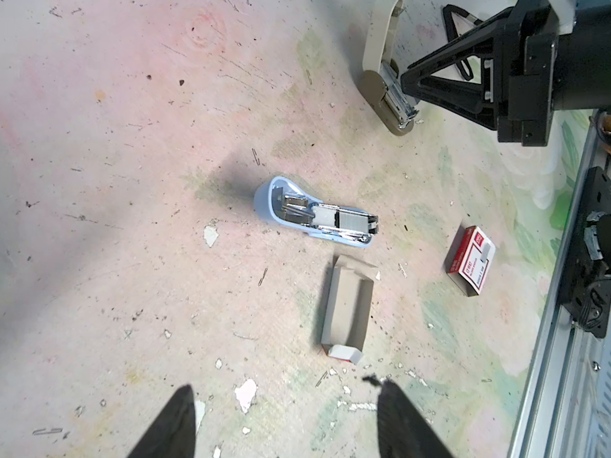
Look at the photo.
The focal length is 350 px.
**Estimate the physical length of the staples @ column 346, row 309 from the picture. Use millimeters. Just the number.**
68

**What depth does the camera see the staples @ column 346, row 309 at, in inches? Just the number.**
10.2

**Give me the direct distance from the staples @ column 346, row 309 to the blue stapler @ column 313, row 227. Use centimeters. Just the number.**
6.4

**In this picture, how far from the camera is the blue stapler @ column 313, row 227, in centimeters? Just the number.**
24.5

